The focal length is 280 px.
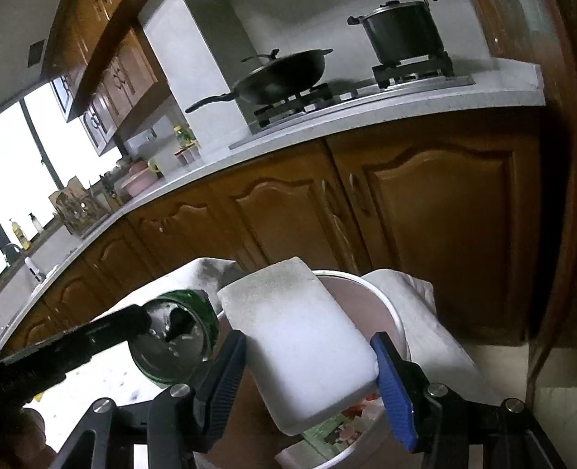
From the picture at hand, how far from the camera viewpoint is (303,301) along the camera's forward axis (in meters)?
0.127

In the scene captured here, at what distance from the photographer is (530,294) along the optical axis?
49.6 cm

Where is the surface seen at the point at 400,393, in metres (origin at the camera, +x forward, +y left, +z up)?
(0.070, -0.034, -0.048)

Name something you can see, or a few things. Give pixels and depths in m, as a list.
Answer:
- plain white foam block [300, 343]: 0.108 m

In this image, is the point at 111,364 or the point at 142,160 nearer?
the point at 111,364

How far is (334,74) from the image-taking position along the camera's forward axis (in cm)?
98.4

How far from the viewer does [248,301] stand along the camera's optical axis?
13.3cm

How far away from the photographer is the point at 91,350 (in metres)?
0.113

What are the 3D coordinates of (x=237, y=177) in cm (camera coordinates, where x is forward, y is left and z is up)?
(80.2, 15.1, 16.7)

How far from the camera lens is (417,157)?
0.502 m

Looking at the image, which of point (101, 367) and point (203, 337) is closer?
point (203, 337)

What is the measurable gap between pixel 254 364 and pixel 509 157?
547 millimetres

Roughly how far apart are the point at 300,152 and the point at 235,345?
587 millimetres

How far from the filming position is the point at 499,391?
0.527 meters

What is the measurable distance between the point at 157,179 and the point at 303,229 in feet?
5.145

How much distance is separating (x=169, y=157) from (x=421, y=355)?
1.782 m

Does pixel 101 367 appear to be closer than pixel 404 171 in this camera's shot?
Yes

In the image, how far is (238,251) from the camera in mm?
1024
